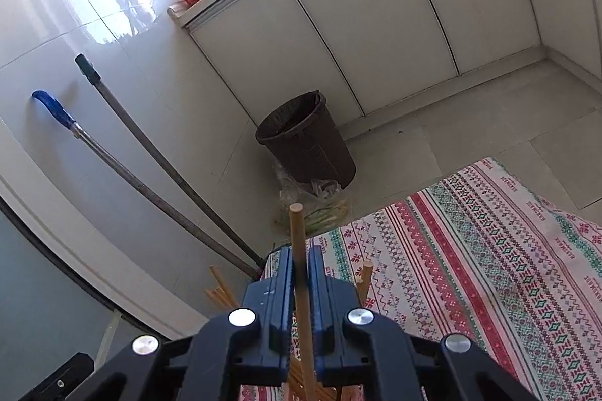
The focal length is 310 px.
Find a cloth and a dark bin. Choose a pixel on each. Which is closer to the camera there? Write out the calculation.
Cloth: pixel (476, 258), depth ≈ 34.4 cm
Dark bin: pixel (299, 132), depth ≈ 89.5 cm
Comparison: 34.4 < 89.5
Closer: cloth
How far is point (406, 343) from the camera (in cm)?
6.3
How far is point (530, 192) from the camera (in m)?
0.36
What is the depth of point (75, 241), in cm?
34.1
